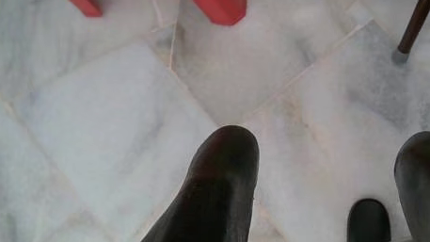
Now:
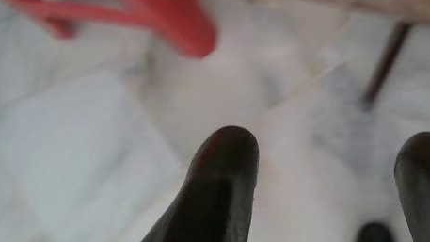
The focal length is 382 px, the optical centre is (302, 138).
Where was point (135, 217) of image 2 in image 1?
[176, 184]
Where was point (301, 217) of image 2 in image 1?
[342, 172]
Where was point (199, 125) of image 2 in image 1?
[233, 90]
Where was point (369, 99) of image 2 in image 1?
[404, 50]
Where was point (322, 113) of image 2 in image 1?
[356, 69]
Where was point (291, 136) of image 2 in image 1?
[326, 94]
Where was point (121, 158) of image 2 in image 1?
[158, 128]
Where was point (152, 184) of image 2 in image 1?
[191, 151]
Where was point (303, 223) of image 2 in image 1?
[345, 179]
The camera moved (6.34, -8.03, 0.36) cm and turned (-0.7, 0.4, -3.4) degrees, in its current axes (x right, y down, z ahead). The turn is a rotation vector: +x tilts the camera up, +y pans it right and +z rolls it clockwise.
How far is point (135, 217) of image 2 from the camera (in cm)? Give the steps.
In image 1: (176, 184)
Lens distortion: small
Without the rotation = (176, 184) rotated by (0.7, -0.4, 3.4) degrees = (171, 172)
Parallax in y = 172 - 217 = -45 px
Pixels from centre = 172 - 138 = 34 px
Depth = (focal length * move down - pixels from centre * move ahead) / parallax = (382 * (-8.03) - 34 * 0.36) / (-45) = (-3067.46 - 12.24) / (-45) = -3079.7 / (-45) = 68.4 cm
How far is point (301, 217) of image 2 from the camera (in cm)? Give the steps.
In image 1: (342, 172)
Lens distortion: small
Without the rotation = (342, 172) rotated by (0.7, -0.4, 3.4) degrees = (337, 170)
Parallax in y = 170 - 217 = -47 px
Pixels from centre = 170 - 138 = 32 px
Depth = (focal length * move down - pixels from centre * move ahead) / parallax = (382 * (-8.03) - 32 * 0.36) / (-47) = (-3067.46 - 11.52) / (-47) = -3078.98 / (-47) = 65.5 cm
